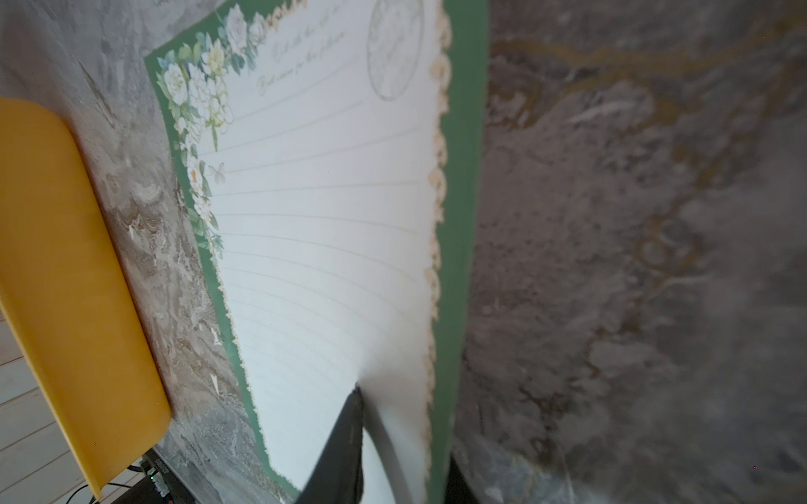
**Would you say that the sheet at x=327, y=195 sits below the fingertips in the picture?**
no

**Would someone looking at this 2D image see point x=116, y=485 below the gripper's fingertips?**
yes

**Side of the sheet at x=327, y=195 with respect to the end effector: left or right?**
left

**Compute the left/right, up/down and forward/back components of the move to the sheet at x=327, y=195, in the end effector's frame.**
2.0 cm to the left; 6.1 cm up; 2.7 cm forward

